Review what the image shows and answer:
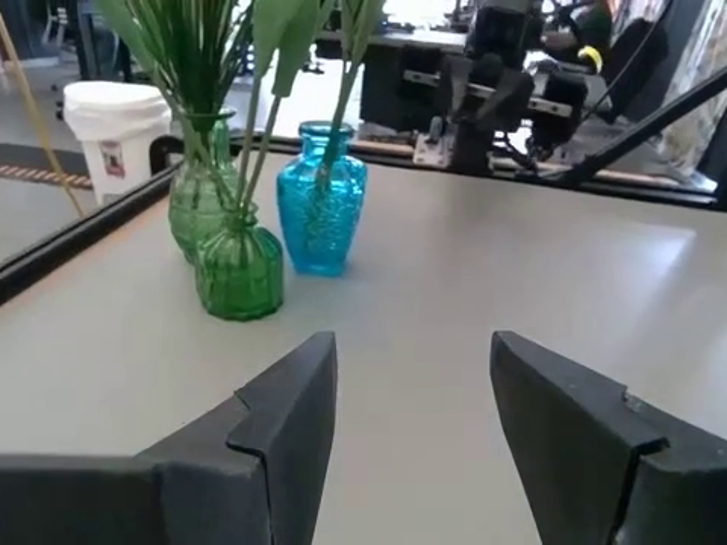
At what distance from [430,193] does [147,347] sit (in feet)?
1.439

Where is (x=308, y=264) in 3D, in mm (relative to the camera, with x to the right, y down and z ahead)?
(-50, -7, 443)

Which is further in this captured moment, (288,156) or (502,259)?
(288,156)

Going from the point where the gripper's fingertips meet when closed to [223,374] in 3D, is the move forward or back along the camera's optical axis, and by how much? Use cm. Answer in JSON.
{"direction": "forward", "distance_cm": 21.8}

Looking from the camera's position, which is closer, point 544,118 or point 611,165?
point 544,118

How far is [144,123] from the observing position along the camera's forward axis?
7.878 ft

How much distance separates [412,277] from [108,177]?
2.507 metres

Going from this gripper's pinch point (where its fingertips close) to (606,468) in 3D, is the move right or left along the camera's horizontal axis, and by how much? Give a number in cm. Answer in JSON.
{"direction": "right", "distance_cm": 2.0}

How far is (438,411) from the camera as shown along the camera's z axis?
0.313 metres

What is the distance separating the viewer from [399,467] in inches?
10.72

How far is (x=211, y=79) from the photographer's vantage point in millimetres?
379

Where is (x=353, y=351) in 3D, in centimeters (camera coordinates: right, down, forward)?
(-0.7, 5.8, 35.9)

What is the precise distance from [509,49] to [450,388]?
0.333 metres

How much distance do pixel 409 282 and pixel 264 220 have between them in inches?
7.66

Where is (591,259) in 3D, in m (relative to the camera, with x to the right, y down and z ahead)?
(0.248, -0.014, 0.529)

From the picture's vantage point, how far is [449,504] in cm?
25.3

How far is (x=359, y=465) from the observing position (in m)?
0.271

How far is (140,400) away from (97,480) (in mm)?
298

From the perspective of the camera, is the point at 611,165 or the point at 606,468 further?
the point at 611,165

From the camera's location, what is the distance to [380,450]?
0.922 feet

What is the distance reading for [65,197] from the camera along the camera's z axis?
2.871m

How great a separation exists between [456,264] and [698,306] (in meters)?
0.231

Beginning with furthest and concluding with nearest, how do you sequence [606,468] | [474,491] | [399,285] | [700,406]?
[399,285] → [700,406] → [474,491] → [606,468]

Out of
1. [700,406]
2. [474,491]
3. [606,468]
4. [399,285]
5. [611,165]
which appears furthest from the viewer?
[611,165]

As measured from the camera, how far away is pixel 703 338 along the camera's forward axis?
0.409 metres

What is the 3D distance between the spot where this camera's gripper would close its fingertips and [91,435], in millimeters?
245

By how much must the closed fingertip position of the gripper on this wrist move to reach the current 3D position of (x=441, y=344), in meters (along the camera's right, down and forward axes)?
(0.048, 0.035, 0.267)
